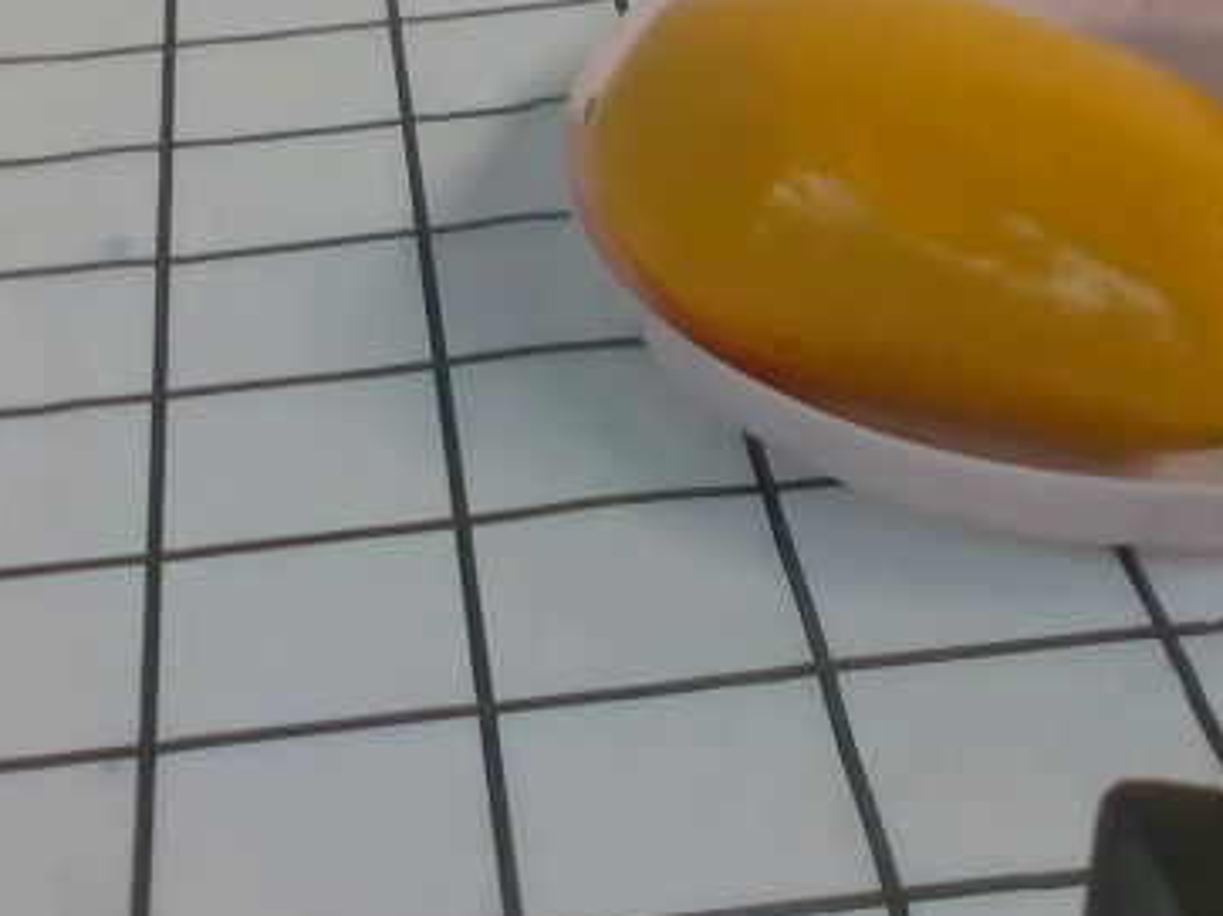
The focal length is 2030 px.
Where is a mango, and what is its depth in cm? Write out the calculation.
Pixel: (893, 190)
Edges: (924, 410), (998, 8)
Apparent size = sqrt((998 - 924)**2 + (410 - 8)**2) = 409 px
Real size ~ 6.4 cm
Depth = focal length * real size / apparent size = 2030 * 6.4 / 409 = 31.8 cm
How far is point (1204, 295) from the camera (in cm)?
27.7
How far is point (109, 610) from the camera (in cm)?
30.7
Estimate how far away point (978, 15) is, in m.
0.313
